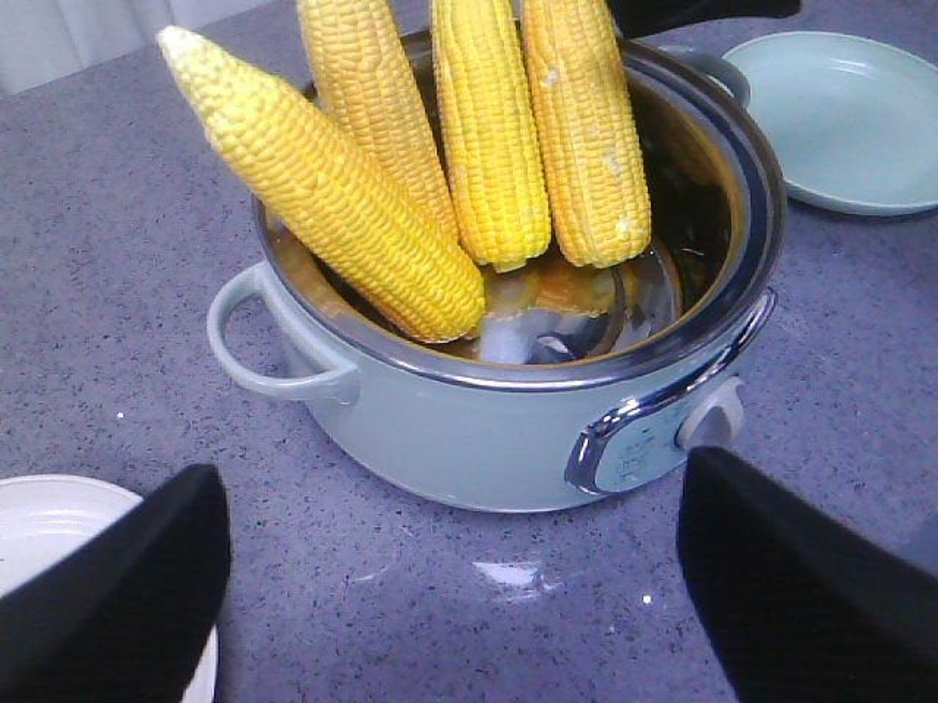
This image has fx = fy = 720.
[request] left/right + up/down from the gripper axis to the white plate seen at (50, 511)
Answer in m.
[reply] left 0.195 meters, then down 0.148 meters
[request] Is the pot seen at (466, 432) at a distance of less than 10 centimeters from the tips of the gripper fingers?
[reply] no
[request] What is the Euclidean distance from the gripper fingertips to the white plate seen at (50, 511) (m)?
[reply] 0.315 meters
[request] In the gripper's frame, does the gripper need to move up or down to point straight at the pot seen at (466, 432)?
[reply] down
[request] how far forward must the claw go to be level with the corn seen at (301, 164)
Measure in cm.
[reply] 18.3 centimeters
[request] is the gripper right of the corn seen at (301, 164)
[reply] yes
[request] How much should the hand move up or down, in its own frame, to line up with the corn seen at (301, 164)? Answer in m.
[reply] up 0.024 meters
